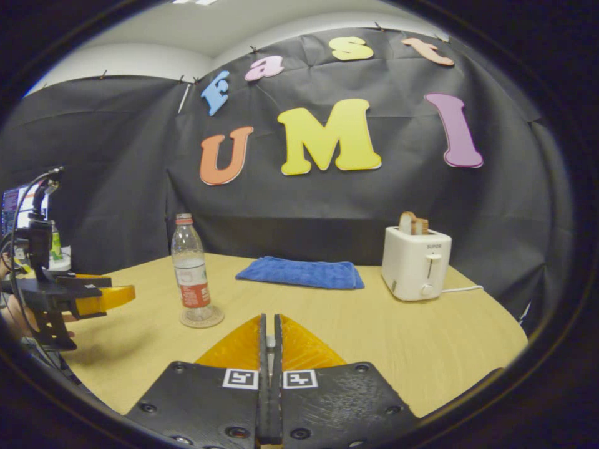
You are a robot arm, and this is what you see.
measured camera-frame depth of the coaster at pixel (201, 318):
30.9 cm
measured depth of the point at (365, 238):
61.8 cm
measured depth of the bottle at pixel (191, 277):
29.4 cm
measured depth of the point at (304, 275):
53.0 cm
